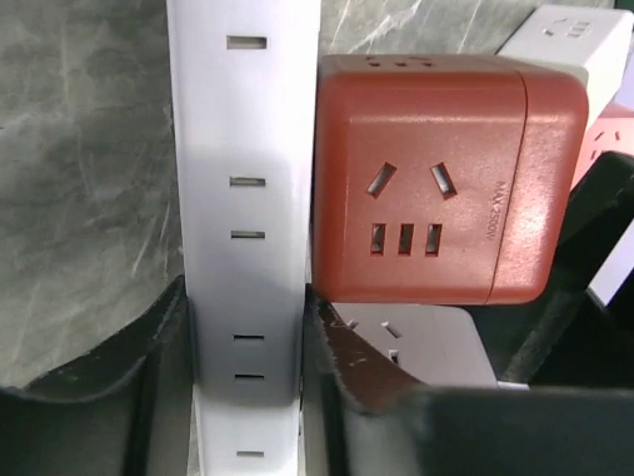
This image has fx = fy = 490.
Which side border of the image, right or left, has less space between it and the plug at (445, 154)?
Answer:
right
In a depth map coloured red for near and blue for far, would the white power strip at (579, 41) be bluer than the plug?
Answer:
yes
If each object's y is its pixel distance from the top edge of the image, which is farther from zero, the white power strip or the plug?
Answer:
the plug
If someone at the camera is told to take the leftmost of the two, which do they pick, the plug or the white power strip?
Answer:
the plug
To make the white power strip as far from the camera as the plug, which way would the white power strip need to move, away from the camera or toward the camera?
Answer:
toward the camera
If you push the white power strip sideways from its left side, as seen from the camera, does it move away from the gripper or toward the gripper?
Answer:
away from the gripper
